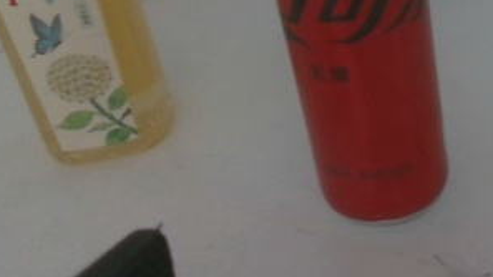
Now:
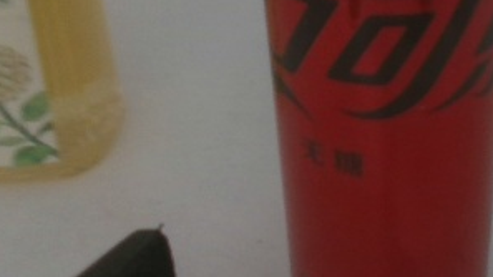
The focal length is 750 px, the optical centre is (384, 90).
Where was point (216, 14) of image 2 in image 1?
[225, 26]
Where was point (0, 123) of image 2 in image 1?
[94, 113]
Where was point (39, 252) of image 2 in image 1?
[134, 199]
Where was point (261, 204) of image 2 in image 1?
[286, 146]
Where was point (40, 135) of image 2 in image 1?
[123, 118]
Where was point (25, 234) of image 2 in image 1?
[121, 190]
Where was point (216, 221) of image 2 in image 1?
[256, 161]
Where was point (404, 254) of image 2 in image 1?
[384, 132]
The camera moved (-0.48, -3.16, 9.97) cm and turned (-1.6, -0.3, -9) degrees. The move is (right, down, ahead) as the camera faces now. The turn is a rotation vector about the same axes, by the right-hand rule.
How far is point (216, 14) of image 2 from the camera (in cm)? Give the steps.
In image 1: (225, 26)
Lens distortion: small
Corrected for the turn = (225, 26) rotated by (1.6, 0.3, 9) degrees = (242, -19)
Shift in y = -19 - 14 = -33 px
Pixels from centre = -19 - 90 = -109 px
Depth = (focal length * move down - pixels from centre * move ahead) / shift = (750 * (-3.16) - (-109) * 9.97) / (-33) = (-2370 - (-1086.73)) / (-33) = -1283.27 / (-33) = 38.9 cm
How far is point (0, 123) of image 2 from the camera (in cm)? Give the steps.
In image 1: (94, 113)
Lens distortion: small
Corrected for the turn = (94, 113) rotated by (1.6, 0.3, 9) degrees = (100, 47)
Shift in x = 100 - 0 = 100 px
Pixels from centre = 100 - 384 = -284 px
Depth = (focal length * move right - pixels from centre * move ahead) / shift = (750 * (-0.48) - (-284) * 9.97) / 100 = (-360 - (-2831.48)) / 100 = 2471.48 / 100 = 24.7 cm
